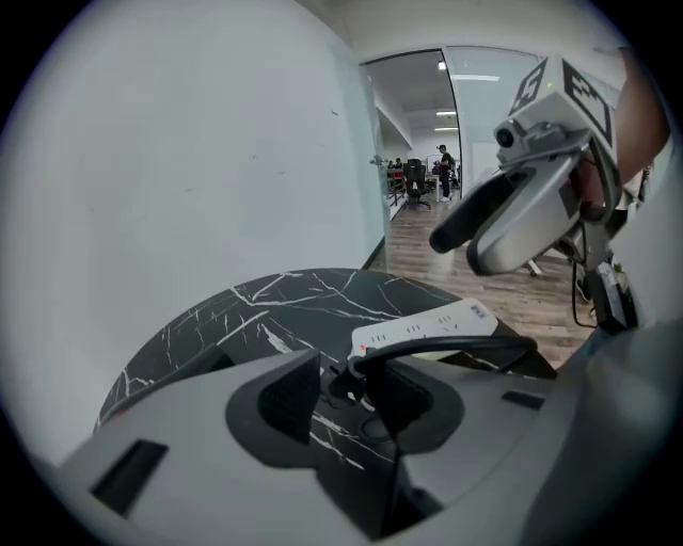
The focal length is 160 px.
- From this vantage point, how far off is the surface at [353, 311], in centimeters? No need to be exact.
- Estimated at 24 centimeters.
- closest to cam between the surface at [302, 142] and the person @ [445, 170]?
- The surface at [302, 142] is in front.
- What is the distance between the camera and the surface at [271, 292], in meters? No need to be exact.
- It's about 0.32 meters away.
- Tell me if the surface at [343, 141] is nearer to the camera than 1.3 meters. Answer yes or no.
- Yes.
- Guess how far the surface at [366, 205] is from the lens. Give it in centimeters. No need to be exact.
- Roughly 134 centimeters.
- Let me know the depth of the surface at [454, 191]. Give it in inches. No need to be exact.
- Around 119 inches.
